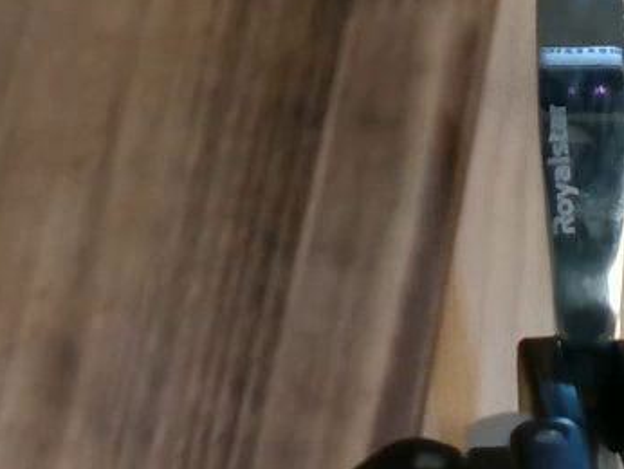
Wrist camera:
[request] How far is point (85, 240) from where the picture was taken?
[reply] 39.0cm.
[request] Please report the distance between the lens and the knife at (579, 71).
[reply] 16.7cm.
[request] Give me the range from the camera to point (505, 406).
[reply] 43.8cm.
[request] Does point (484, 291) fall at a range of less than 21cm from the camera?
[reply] No.
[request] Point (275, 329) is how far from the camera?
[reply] 36.0cm.
